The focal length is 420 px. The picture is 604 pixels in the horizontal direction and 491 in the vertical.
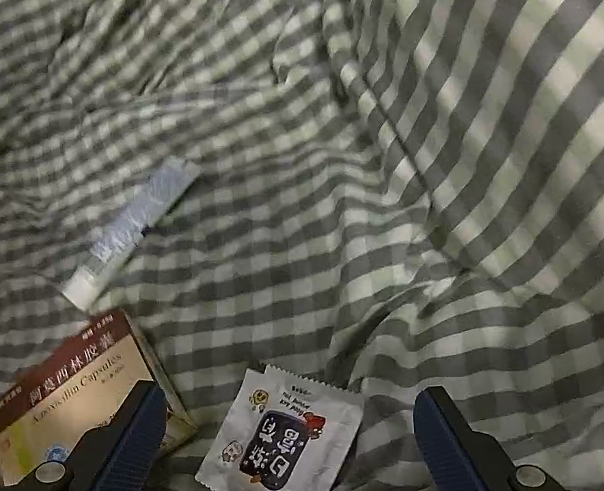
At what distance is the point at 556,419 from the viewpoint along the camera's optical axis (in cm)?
12.8

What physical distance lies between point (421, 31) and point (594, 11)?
2.86 inches

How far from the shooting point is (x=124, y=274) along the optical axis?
0.758 feet

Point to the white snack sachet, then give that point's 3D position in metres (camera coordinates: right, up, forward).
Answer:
(282,450), at (-0.008, -0.083, 0.157)

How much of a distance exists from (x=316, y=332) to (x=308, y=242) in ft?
0.156

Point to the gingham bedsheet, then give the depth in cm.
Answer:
[530, 126], 12.6 cm

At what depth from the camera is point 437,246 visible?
189mm

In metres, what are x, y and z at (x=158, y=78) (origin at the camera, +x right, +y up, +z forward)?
(-0.105, 0.125, 0.284)

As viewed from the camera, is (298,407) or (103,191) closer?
(298,407)

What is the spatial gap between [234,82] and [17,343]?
230 millimetres

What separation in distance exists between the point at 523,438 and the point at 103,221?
267 mm

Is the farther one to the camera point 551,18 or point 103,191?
point 103,191

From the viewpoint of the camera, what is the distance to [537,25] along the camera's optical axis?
0.107 meters

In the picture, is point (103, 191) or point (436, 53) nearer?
point (436, 53)

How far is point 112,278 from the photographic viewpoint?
9.02 inches

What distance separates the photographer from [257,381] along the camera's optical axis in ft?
0.603

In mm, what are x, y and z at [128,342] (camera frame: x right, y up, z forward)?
(-84, -46, 189)

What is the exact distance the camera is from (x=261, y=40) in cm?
26.2

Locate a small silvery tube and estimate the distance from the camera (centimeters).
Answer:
(134, 228), 24.0 centimeters

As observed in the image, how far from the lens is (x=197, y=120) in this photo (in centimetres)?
26.9
